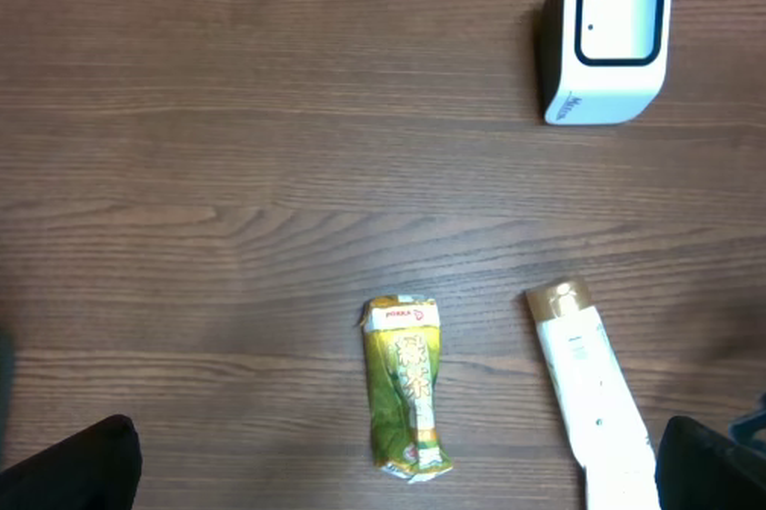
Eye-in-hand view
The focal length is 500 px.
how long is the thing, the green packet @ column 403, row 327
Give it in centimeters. 13.7
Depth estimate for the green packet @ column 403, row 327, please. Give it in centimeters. 37.1
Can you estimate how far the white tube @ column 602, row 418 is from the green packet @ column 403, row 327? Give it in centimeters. 16.9
